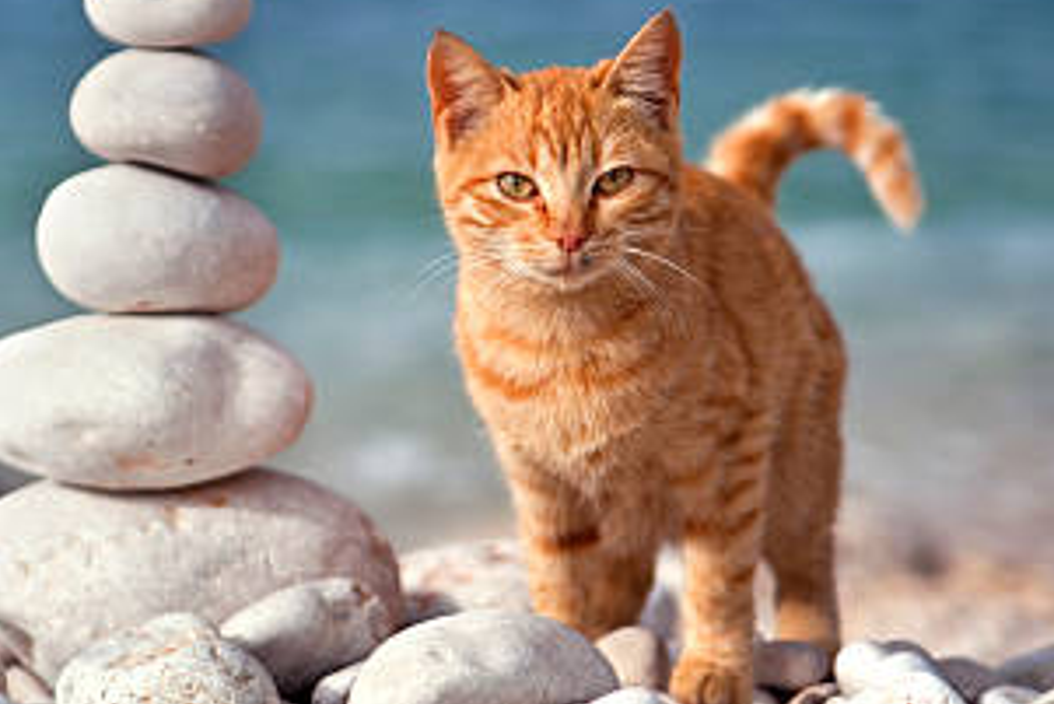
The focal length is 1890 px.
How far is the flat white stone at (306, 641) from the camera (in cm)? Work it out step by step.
Endpoints: (254, 658), (379, 596)
Physical size ≈ 27.1 cm
Size in the image = √((379 − 254)² + (658 − 596)²) = 140 px
Distance from the camera = focal length × physical size ÷ size in the image = 1890 × 27.1 ÷ 140 = 365.9 cm
